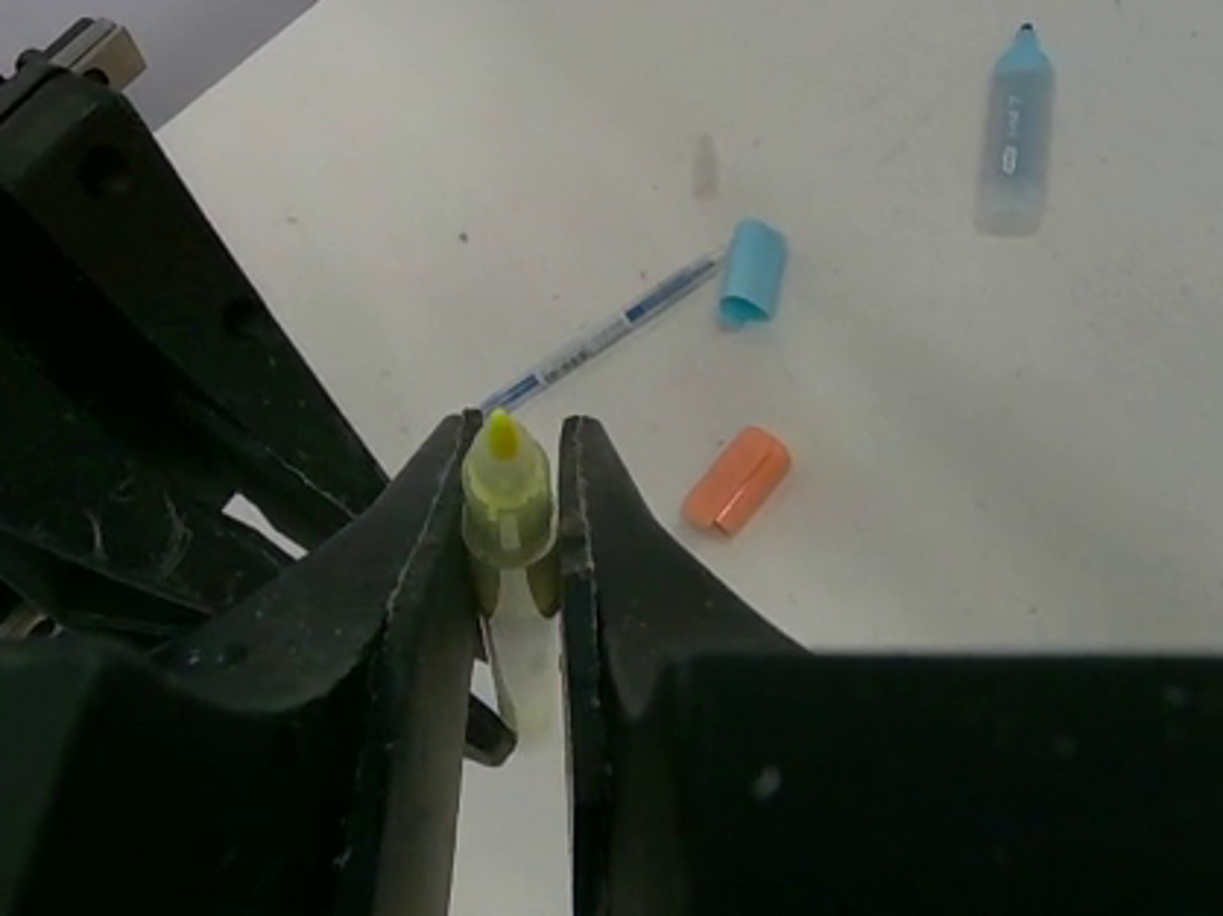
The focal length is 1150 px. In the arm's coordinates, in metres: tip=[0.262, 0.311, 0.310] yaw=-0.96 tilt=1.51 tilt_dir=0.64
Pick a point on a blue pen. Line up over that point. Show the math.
Blue pen: at (1013, 188)
Where the gripper would land: (911, 843)
Offset right in the image ≈ 0.080 m
Offset up in the image ≈ 0.232 m
Image right, in the arm's axes = (cos(yaw), sin(yaw)) = (cos(-0.96), sin(-0.96)) = (0.574, -0.819)
Image up, in the arm's axes = (-sin(yaw), cos(yaw)) = (0.819, 0.574)
Move = offset right * image right + offset up * image up = 0.080 * (0.574, -0.819) + 0.232 * (0.819, 0.574) = (0.236, 0.068) m
Goal = tip + move = (0.262, 0.311) + (0.236, 0.068) = (0.498, 0.379) m
Length of the move = sqrt(0.236^2 + 0.068^2) = 0.246 m
Already lined up (within 0.02 m)? 0.246 >= 0.02, so no
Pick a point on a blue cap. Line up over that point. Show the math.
Blue cap: at (759, 253)
Where the gripper would land: (911, 843)
Offset right in the image ≈ -0.023 m
Offset up in the image ≈ 0.227 m
Image right, in the arm's axes = (cos(yaw), sin(yaw)) = (cos(-0.96), sin(-0.96)) = (0.574, -0.819)
Image up, in the arm's axes = (-sin(yaw), cos(yaw)) = (0.819, 0.574)
Move = offset right * image right + offset up * image up = -0.023 * (0.574, -0.819) + 0.227 * (0.819, 0.574) = (0.173, 0.149) m
Goal = tip + move = (0.262, 0.311) + (0.173, 0.149) = (0.435, 0.460) m
Length of the move = sqrt(0.173^2 + 0.149^2) = 0.228 m
Already lined up (within 0.02 m)? 0.228 >= 0.02, so no
